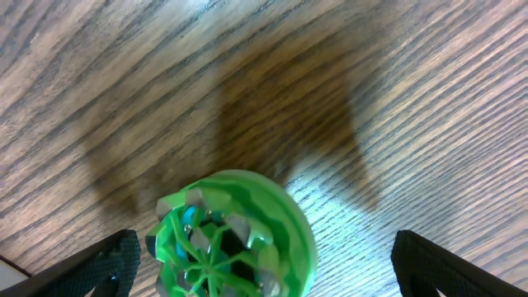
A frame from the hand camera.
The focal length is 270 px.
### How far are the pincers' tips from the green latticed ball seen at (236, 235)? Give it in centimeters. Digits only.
2.4

